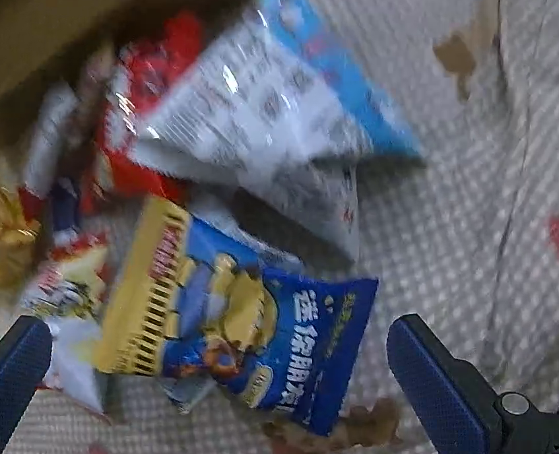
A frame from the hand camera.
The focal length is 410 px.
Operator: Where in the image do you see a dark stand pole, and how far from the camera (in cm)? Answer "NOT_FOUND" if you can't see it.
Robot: NOT_FOUND
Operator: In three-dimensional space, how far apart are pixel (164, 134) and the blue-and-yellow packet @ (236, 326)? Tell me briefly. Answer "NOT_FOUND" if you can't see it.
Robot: The distance of pixel (164, 134) from the blue-and-yellow packet @ (236, 326) is about 8.6 cm.
